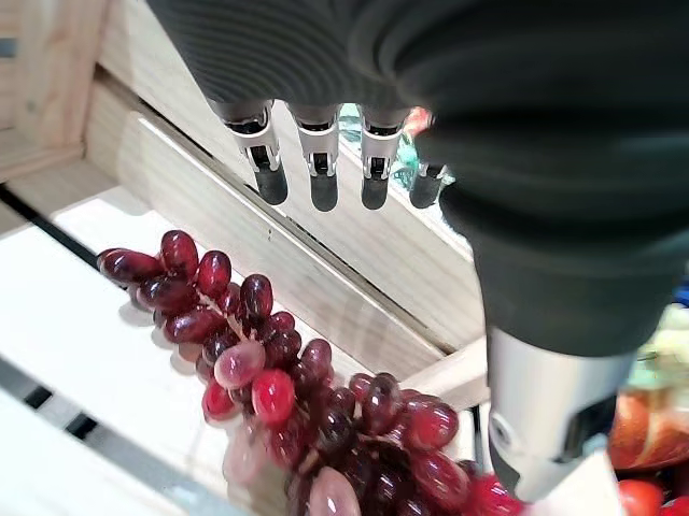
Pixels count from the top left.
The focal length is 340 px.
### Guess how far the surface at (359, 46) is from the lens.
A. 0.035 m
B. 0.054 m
B

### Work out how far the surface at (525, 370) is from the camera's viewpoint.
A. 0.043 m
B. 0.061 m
B

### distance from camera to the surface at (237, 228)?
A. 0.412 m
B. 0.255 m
B

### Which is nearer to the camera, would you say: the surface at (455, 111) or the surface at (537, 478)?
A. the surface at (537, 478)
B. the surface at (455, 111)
B

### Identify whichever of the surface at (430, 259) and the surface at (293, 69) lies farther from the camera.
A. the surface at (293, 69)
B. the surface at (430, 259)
B

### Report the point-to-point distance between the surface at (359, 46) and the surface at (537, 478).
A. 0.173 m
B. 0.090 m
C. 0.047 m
B

